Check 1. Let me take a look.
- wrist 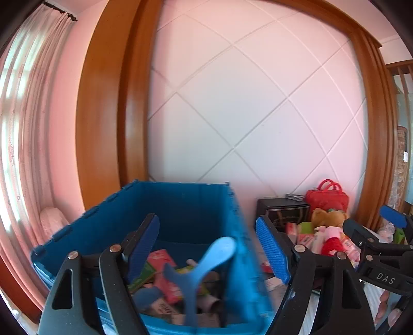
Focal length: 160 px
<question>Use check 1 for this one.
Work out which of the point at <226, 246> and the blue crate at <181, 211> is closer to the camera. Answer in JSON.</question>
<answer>{"value": "point at <226, 246>"}</answer>
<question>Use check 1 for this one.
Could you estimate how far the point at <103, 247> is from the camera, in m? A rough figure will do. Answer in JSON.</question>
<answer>{"value_m": 0.34}</answer>
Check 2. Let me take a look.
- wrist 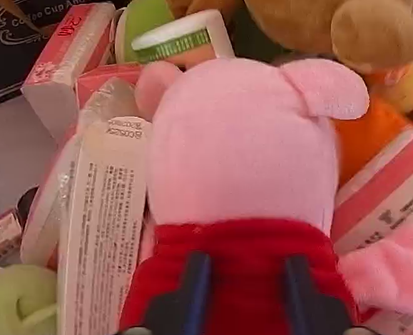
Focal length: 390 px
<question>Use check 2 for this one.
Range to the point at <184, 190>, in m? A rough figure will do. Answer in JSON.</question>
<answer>{"value_m": 0.13}</answer>
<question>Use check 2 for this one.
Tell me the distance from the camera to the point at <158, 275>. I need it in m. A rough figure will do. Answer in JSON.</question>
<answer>{"value_m": 0.12}</answer>
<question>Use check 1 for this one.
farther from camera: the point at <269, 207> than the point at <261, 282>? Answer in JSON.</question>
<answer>{"value": true}</answer>
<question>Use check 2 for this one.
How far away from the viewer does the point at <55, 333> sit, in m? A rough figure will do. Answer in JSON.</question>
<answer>{"value_m": 0.17}</answer>
